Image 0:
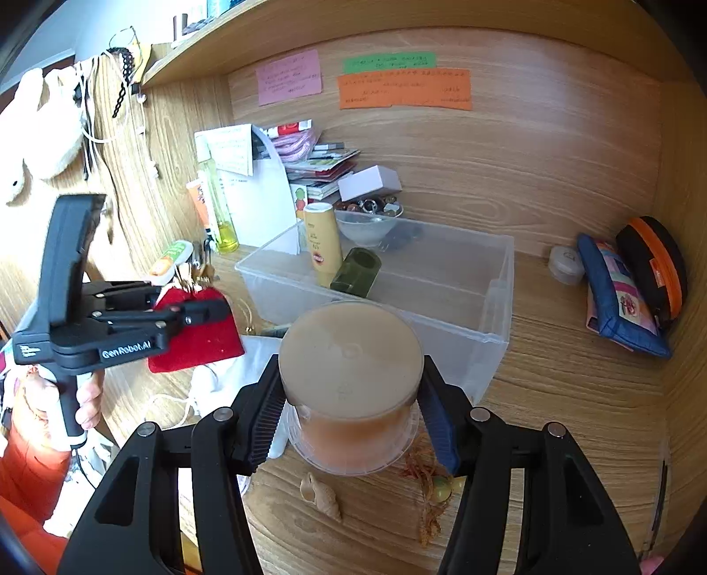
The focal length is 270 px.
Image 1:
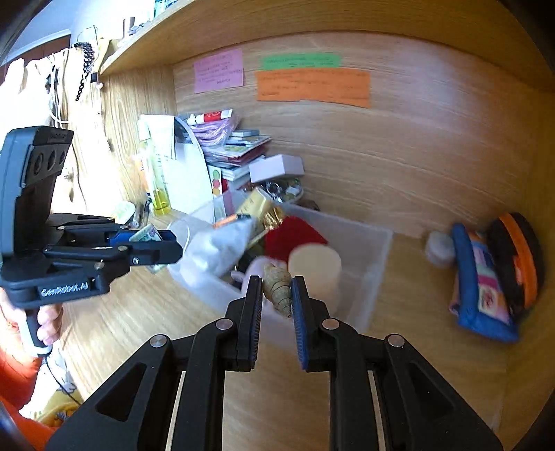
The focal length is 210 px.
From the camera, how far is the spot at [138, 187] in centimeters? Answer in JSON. {"estimate_cm": 45}
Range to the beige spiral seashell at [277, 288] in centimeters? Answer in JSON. {"estimate_cm": 12}
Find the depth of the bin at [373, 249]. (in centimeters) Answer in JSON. {"estimate_cm": 25}
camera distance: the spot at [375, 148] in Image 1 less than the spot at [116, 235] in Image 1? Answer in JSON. {"estimate": false}
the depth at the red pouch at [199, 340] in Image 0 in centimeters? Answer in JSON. {"estimate_cm": 19}
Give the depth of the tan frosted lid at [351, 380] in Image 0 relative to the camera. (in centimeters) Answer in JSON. {"estimate_cm": 9}
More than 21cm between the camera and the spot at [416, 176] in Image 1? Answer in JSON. {"estimate": true}
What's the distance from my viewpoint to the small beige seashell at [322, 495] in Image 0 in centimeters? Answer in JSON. {"estimate_cm": 14}
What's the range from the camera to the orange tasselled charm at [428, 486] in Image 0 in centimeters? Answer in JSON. {"estimate_cm": 15}
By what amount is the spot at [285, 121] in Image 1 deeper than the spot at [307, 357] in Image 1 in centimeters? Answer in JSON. {"estimate_cm": 29}
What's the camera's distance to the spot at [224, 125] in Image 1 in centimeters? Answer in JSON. {"estimate_cm": 34}
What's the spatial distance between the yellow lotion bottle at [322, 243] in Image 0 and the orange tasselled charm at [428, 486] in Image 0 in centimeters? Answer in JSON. {"estimate_cm": 25}
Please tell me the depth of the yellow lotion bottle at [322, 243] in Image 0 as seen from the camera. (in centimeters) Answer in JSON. {"estimate_cm": 30}
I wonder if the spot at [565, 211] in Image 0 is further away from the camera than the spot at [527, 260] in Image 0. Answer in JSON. {"estimate": false}
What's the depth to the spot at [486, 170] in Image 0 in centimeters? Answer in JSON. {"estimate_cm": 33}
